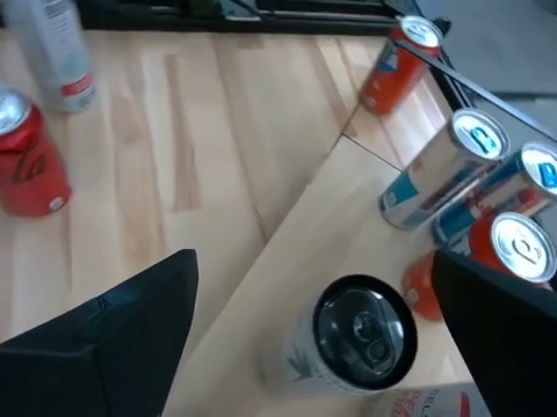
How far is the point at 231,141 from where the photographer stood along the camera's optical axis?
462 mm

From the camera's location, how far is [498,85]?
6.626ft

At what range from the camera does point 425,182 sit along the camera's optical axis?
1.102 ft

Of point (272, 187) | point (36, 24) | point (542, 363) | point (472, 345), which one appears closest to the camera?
point (542, 363)

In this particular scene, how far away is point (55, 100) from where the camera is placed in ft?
1.337

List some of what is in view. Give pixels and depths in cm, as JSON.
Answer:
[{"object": "white slim can", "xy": [363, 330], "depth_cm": 18.0}]

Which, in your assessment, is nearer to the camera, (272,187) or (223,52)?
(272,187)

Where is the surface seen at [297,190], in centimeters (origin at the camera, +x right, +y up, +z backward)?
(2.3, 2.2, -45.0)

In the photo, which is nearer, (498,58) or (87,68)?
(87,68)

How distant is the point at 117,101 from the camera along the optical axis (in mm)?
454

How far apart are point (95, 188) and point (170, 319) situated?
13.97 inches

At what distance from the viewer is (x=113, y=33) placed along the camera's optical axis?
50.3 centimetres

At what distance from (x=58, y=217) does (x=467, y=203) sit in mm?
397

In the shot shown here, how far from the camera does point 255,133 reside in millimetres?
476

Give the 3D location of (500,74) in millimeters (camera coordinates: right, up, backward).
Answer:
(1258, 758, -2071)

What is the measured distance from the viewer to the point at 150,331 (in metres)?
0.077

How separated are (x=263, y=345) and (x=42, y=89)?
0.347 metres

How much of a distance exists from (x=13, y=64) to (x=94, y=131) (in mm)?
135
